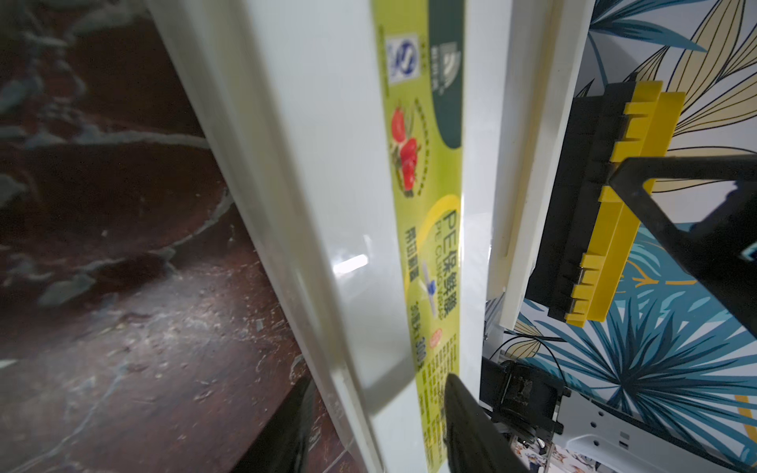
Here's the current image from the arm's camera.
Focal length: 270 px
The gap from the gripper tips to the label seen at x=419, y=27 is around 10 centimetres.
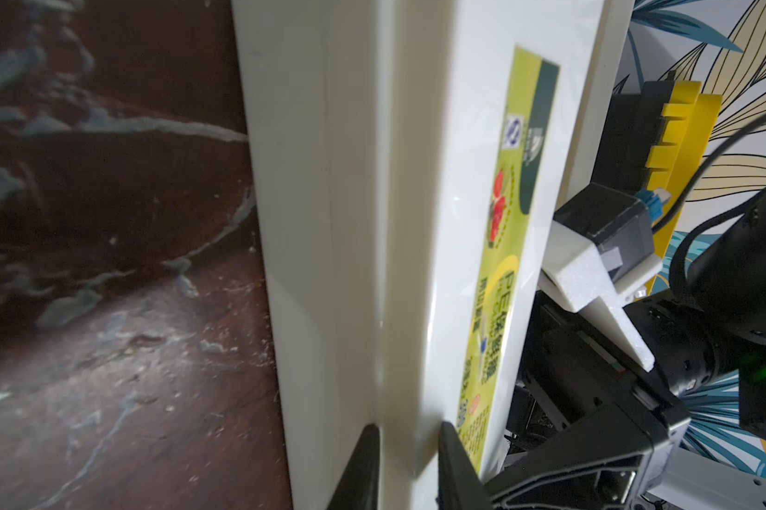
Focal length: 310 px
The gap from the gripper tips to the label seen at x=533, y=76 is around 10 centimetres.
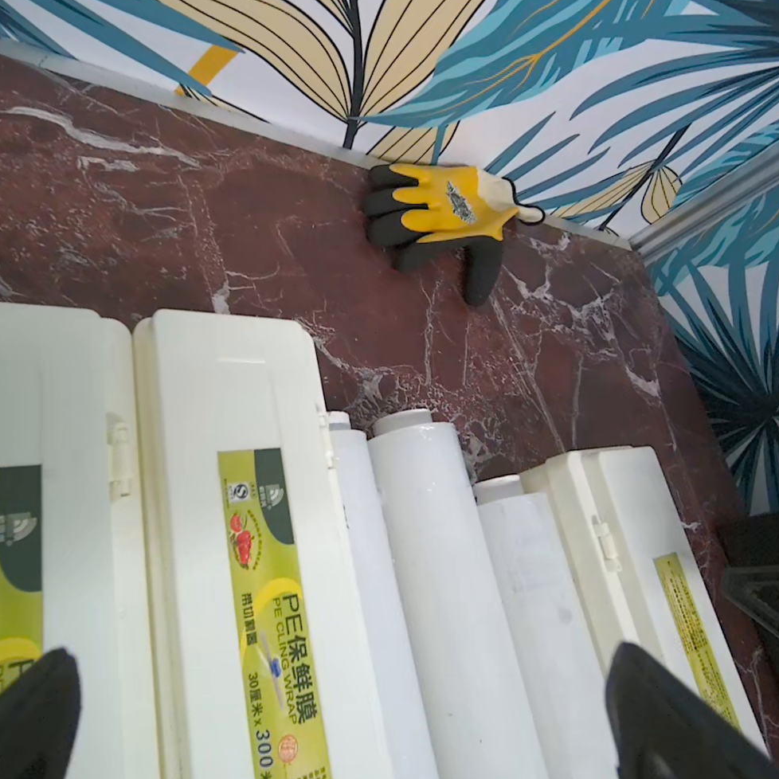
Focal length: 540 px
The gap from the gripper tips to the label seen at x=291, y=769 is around 13 centimetres.
